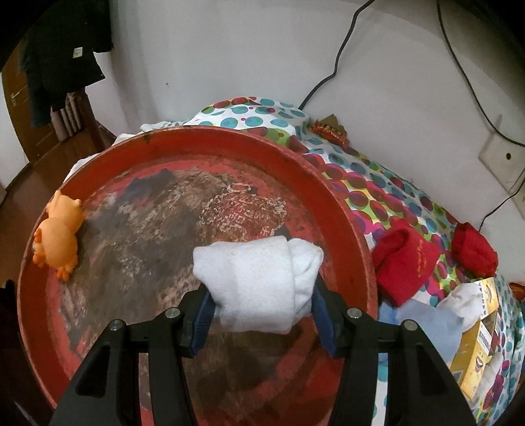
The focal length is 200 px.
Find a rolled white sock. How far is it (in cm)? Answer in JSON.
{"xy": [259, 282], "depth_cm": 9.1}
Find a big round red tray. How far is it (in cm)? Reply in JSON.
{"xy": [341, 203], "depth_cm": 15.6}
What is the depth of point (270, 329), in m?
0.093
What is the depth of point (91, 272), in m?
0.133
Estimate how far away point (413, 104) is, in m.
0.180
